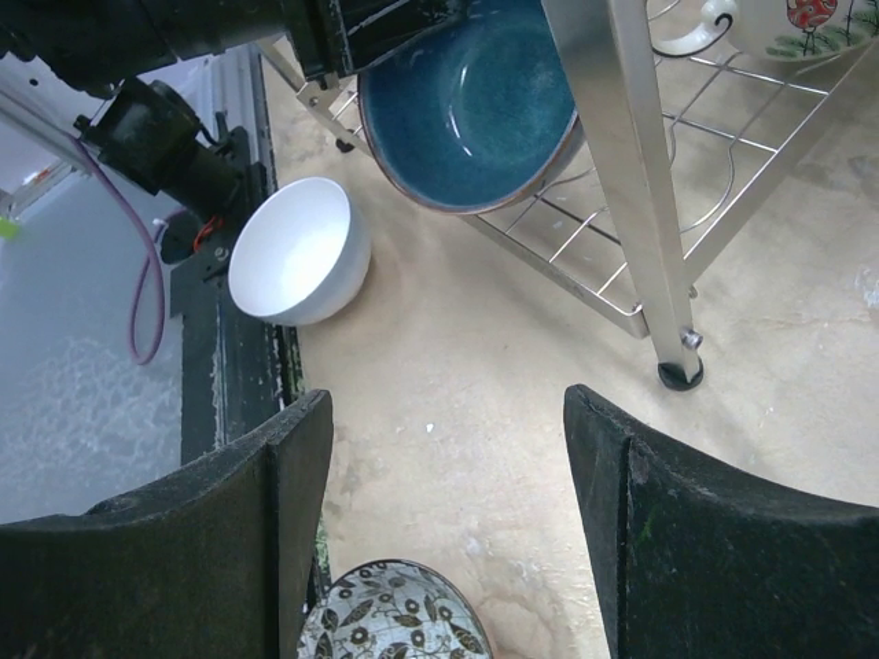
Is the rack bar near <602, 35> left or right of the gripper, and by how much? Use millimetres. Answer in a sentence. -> The sideways correction needed to align the end effector with the rack bar near <602, 35> is 32 millimetres to the right.
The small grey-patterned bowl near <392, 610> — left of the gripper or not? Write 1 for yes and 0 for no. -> 1
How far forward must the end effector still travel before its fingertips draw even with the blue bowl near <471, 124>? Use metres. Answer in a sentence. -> The blue bowl near <471, 124> lies ahead of the gripper tips, along the gripper axis, by 0.226 metres.
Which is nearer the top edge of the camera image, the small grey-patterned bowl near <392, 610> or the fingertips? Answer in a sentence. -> The fingertips are closer to the top edge than the small grey-patterned bowl near <392, 610>.
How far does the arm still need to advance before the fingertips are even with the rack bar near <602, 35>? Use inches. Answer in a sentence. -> In the gripper's forward direction, the gap from the tips to the rack bar near <602, 35> measures 1.4 inches.
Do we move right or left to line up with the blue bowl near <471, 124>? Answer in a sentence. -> To reach the blue bowl near <471, 124>, the hand has to go right.
